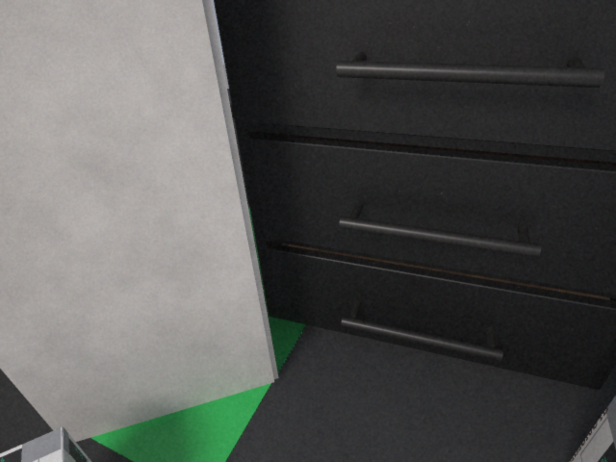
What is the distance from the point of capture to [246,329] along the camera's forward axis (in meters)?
0.42

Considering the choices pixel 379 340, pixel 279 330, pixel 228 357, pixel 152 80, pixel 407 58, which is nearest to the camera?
pixel 152 80

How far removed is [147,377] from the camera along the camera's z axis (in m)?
0.42

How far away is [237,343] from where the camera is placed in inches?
16.82

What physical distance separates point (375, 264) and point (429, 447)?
0.19m

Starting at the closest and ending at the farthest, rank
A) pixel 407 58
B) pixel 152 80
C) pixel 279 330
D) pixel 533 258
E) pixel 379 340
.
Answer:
pixel 152 80
pixel 407 58
pixel 533 258
pixel 379 340
pixel 279 330

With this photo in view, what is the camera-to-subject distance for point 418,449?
41.6 centimetres

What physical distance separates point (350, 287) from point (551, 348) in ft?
0.70

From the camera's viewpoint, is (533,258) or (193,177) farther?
(533,258)

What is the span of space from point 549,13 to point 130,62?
263 mm

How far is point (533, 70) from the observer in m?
0.25

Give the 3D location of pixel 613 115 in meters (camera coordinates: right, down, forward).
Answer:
(0.209, -0.079, 0.284)

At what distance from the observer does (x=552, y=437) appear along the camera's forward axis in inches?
16.46

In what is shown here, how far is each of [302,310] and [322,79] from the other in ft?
0.94

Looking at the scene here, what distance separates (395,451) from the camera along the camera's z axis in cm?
41.6

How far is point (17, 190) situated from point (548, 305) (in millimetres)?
448

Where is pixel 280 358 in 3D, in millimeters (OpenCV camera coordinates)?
(-34, 156, 510)

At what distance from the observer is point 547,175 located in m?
0.32

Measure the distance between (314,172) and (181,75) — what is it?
0.16 metres

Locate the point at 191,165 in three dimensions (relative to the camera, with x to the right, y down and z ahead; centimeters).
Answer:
(-8.5, -4.8, 30.3)

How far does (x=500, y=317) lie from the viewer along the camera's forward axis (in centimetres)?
42.1

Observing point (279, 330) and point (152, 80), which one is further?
point (279, 330)
